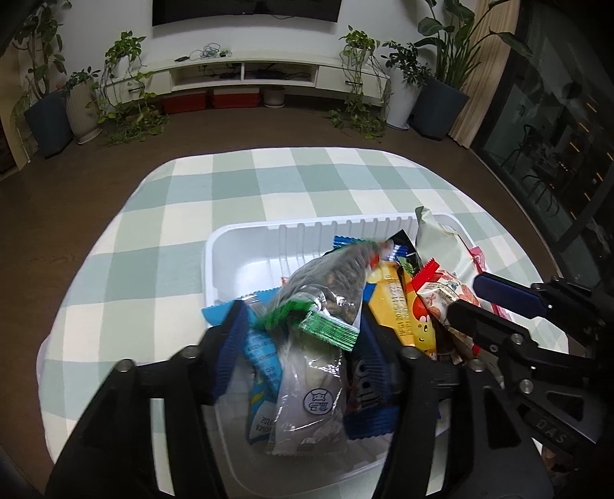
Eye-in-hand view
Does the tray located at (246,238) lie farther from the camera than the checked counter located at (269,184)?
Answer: Nope
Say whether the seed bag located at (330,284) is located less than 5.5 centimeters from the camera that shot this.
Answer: Nope
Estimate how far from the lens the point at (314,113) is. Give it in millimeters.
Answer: 1553 millimeters
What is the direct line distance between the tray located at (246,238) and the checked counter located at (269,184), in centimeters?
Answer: 10.1 centimeters
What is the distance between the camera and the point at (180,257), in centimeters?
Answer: 19.2 centimeters
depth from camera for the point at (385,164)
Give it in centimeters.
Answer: 33.8 centimeters
